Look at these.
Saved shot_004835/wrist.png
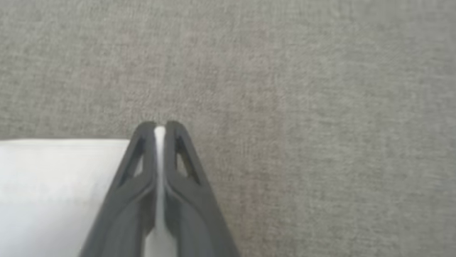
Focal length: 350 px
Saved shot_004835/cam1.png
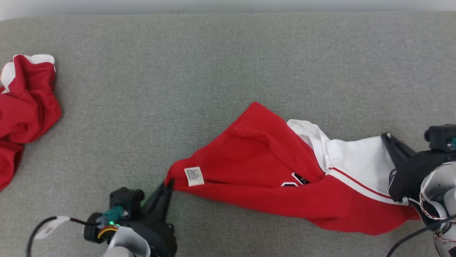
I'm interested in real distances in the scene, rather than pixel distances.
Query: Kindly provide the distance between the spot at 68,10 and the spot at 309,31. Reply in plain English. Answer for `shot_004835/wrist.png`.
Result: I get 9.6 cm.
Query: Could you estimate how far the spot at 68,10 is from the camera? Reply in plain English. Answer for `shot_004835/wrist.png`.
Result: 13.0 cm from the camera.
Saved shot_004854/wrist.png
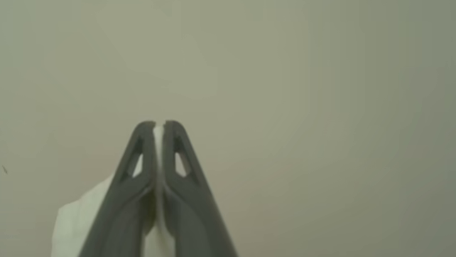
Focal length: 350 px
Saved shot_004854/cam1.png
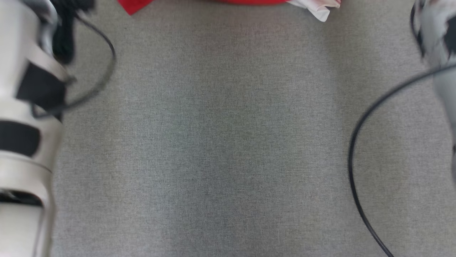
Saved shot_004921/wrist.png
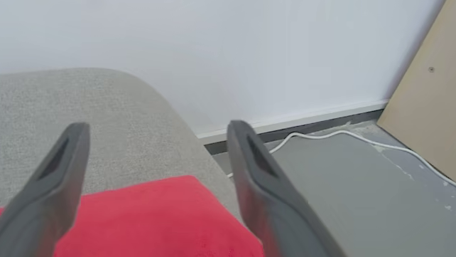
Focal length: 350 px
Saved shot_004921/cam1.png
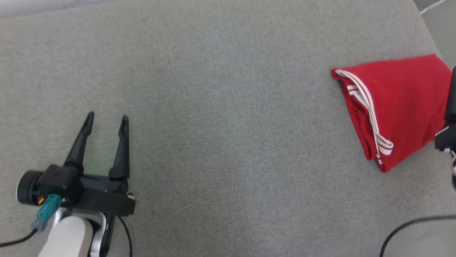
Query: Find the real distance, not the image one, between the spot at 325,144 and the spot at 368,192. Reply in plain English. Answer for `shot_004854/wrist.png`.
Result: Estimated: 5.6 cm.
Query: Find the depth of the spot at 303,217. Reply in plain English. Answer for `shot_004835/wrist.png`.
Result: Roughly 11.4 cm.
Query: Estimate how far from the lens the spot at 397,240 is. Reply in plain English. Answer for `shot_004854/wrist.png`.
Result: Close to 34.1 cm.
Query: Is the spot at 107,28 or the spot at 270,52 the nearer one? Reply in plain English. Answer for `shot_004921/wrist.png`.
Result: The spot at 107,28 is closer.
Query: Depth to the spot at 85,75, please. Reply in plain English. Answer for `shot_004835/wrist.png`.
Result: 12.1 cm or so.
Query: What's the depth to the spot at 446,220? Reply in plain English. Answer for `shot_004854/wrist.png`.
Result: Somewhere near 33.4 cm.
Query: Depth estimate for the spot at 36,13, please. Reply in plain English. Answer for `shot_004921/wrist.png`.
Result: Roughly 43.0 cm from the viewpoint.
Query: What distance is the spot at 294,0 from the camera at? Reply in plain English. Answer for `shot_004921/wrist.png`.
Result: It's 66.5 cm away.
